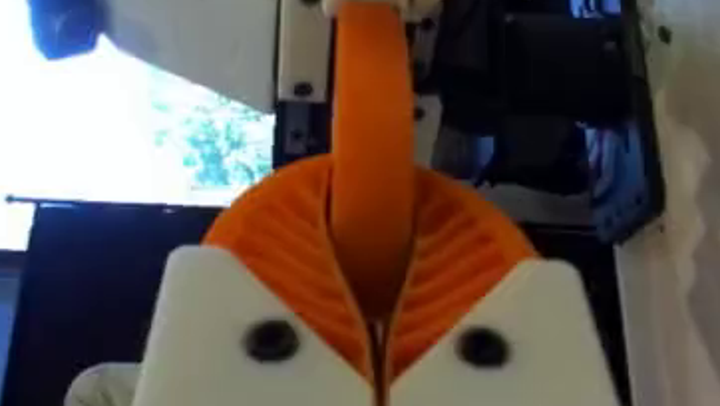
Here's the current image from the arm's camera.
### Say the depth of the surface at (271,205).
It's roughly 14.8 cm from the lens.

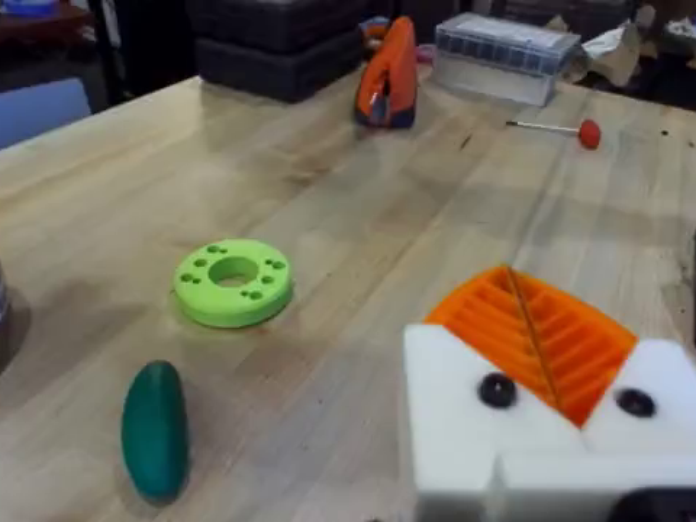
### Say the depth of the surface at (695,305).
It's roughly 43.5 cm from the lens.

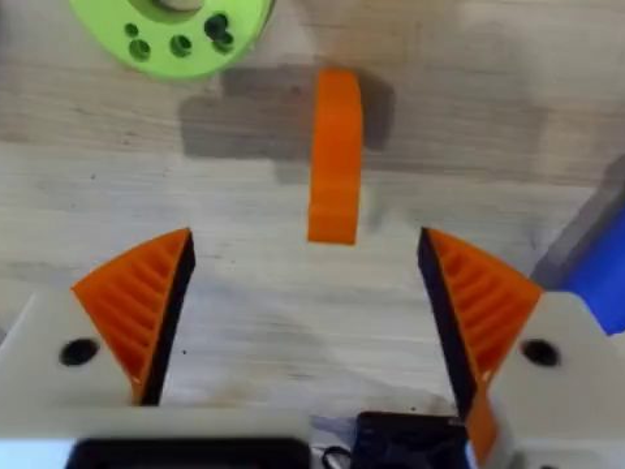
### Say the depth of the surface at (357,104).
It's roughly 20.2 cm from the lens.

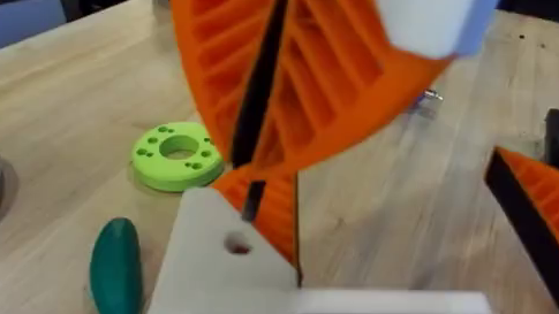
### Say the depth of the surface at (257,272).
It's roughly 13.4 cm from the lens.

